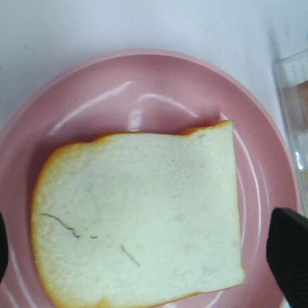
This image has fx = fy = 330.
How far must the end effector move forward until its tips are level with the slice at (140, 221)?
2.2 in ahead.
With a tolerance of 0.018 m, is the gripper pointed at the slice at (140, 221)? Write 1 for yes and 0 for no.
0
